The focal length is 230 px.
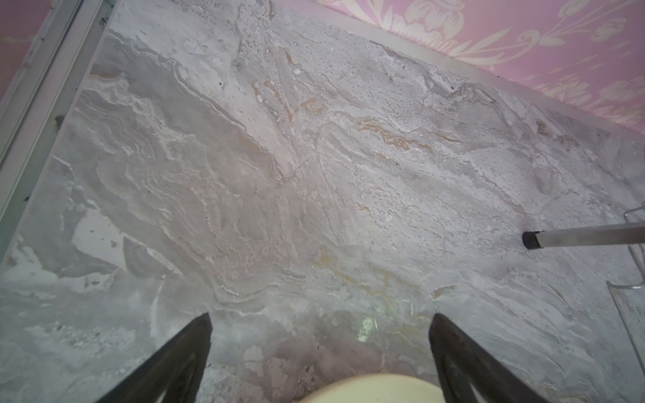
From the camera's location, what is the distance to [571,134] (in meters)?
0.28

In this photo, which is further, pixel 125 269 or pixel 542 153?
pixel 542 153

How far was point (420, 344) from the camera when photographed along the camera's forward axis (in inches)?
6.56

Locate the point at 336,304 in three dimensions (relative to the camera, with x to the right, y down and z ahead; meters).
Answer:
(0.011, 0.069, 0.156)

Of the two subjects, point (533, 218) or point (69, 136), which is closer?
point (69, 136)

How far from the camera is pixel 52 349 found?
0.12m

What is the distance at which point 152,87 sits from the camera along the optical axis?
156 millimetres

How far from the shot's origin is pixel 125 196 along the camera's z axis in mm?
137

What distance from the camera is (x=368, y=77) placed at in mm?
210

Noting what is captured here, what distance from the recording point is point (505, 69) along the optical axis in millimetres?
281

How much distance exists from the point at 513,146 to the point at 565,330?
0.563 feet

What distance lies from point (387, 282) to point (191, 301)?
5.21 inches

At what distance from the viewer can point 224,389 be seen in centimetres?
13.0

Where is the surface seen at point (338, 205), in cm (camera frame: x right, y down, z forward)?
(1.4, 0.6, 17.3)

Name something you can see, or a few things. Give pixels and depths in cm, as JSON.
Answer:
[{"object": "rack leg", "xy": [586, 237], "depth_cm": 17.8}]

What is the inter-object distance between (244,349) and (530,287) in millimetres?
251

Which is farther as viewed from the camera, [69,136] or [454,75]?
[454,75]

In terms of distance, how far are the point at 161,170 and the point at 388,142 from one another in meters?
0.17
